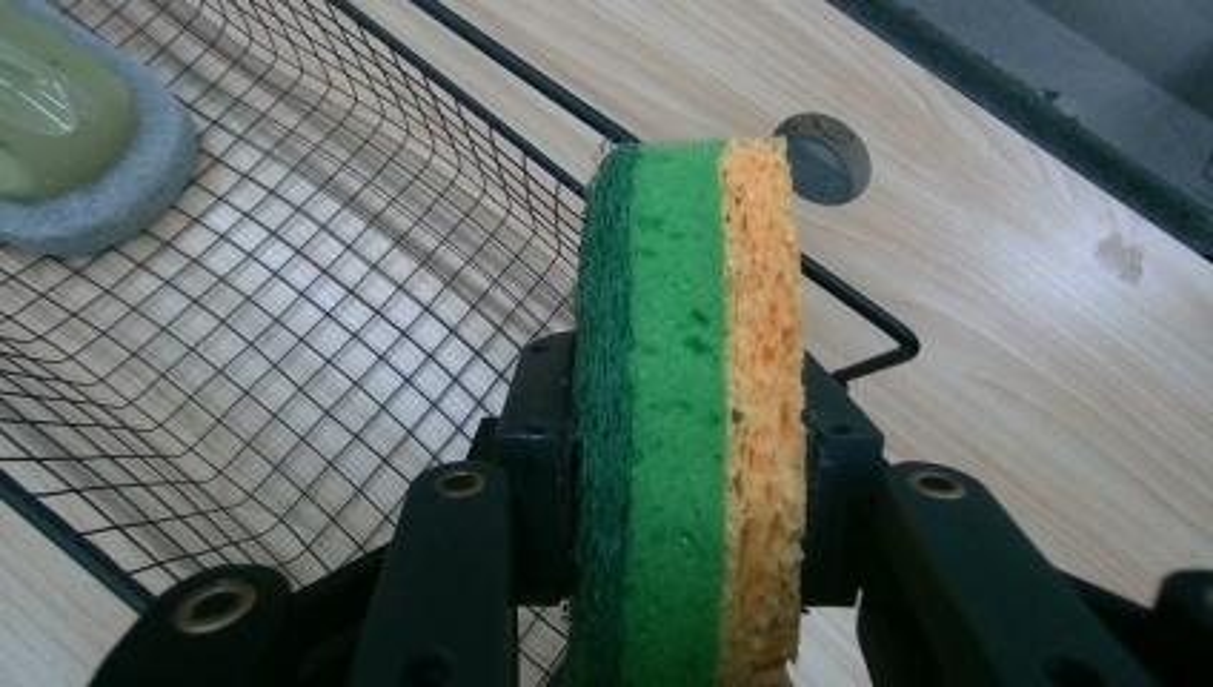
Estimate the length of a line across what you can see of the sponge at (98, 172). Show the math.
True span ≈ 7.9 cm
Edge pixels: (98, 38), (98, 250)
Apparent span = 250 - 38 = 212 px
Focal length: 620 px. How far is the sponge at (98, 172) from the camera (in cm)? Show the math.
Distance = focal length * true span / apparent span = 620 * 7.9 / 212 = 23.1 cm
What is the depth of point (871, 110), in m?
0.302
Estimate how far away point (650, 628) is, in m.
0.067
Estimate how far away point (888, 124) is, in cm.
30.1
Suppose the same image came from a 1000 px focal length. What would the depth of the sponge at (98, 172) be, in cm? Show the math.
Distance = focal length * true span / apparent span = 1000 * 7.9 / 212 = 37.3 cm
